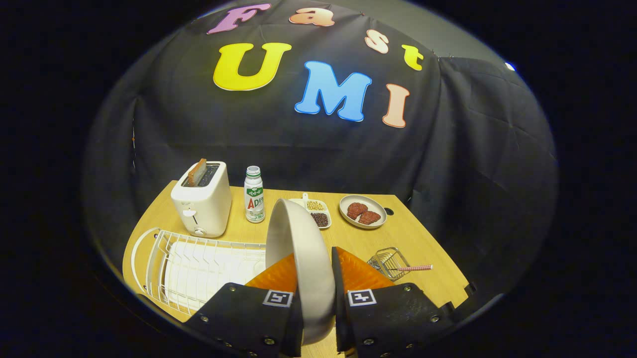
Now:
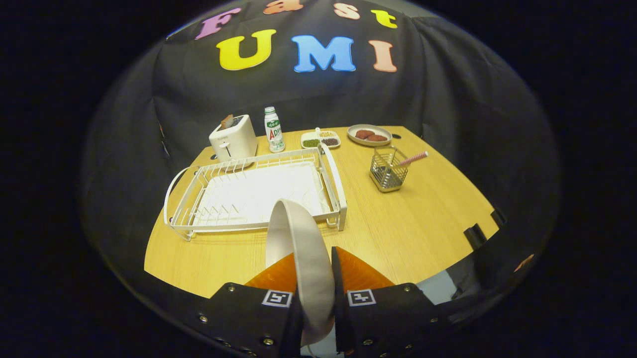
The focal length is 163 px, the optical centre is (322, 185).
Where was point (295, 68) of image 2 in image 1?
[297, 106]
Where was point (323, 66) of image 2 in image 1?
[329, 110]
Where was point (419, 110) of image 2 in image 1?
[413, 173]
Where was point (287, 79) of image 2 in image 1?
[283, 118]
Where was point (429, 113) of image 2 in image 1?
[423, 177]
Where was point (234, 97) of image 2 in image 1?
[216, 127]
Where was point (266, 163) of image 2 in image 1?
[241, 243]
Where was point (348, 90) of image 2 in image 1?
[347, 145]
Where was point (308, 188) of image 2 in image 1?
hidden
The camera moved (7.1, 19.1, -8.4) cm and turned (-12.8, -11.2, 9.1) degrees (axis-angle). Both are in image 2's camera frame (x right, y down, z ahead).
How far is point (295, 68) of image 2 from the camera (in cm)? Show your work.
In image 1: (297, 106)
Lens distortion: too large to triangulate
Estimated depth ≈ 61.2 cm
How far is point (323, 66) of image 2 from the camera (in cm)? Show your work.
In image 1: (329, 110)
Lens distortion: too large to triangulate
Estimated depth ≈ 63.2 cm
